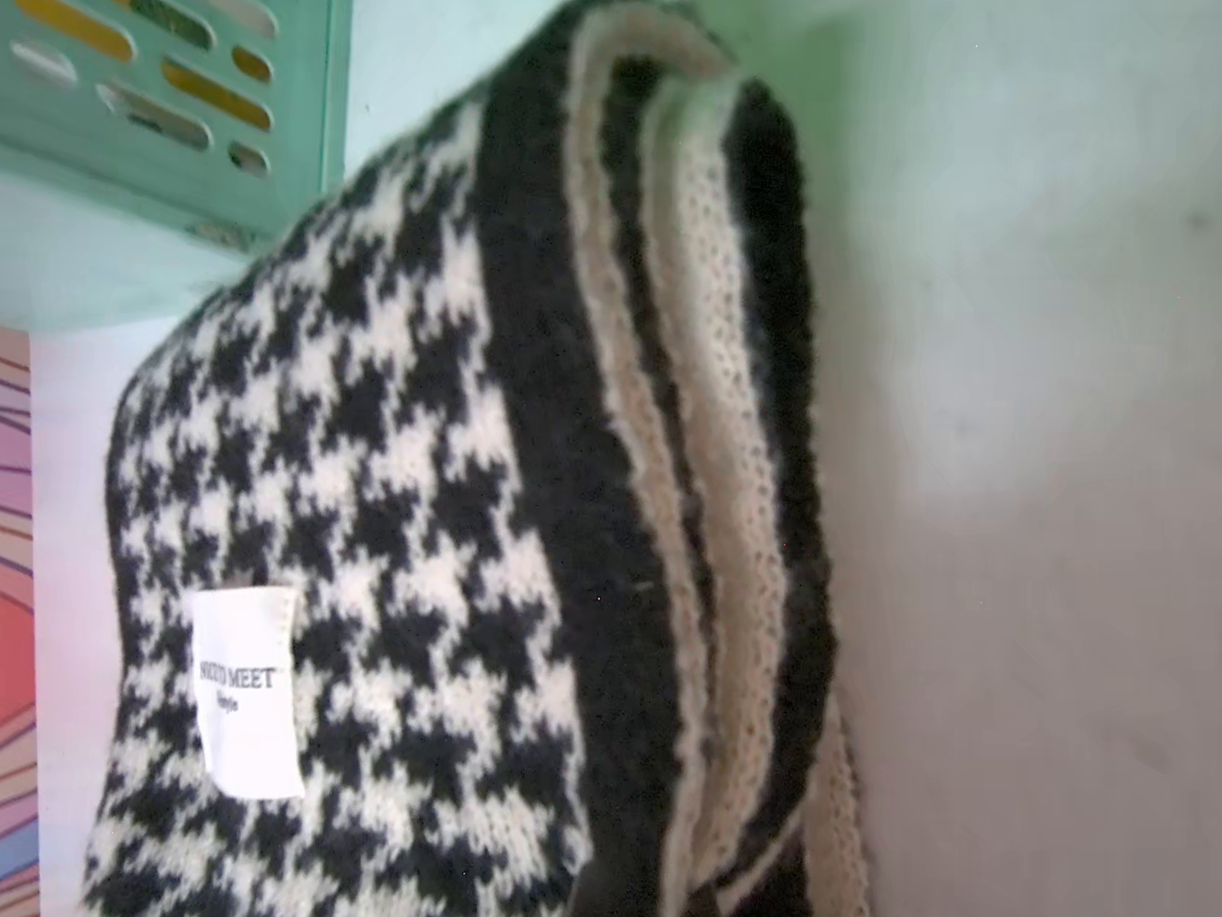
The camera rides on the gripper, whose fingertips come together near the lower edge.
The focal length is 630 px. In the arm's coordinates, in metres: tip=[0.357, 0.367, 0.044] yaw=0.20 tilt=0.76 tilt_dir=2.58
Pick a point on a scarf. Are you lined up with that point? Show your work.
Scarf: pixel (372, 525)
Spot straight below the gripper: (755, 829)
Offset right in the picture ≈ -0.058 m
Offset up in the picture ≈ 0.055 m
Picture right, in the arm's axes = (cos(yaw), sin(yaw)) = (cos(0.20), sin(0.20)) = (0.980, 0.199)
Picture up, in the arm's axes = (-sin(yaw), cos(yaw)) = (-0.199, 0.980)
Move = offset right × picture right + offset up × picture up = -0.058 × (0.980, 0.199) + 0.055 × (-0.199, 0.980) = (-0.068, 0.042) m
Target = tip + move = (0.357, 0.367) + (-0.068, 0.042) = (0.289, 0.409) m
Length of the move = √((-0.068)² + 0.042²) = 0.080 m
Lined up (within 0.02 m)? 0.080 ≥ 0.02, so no
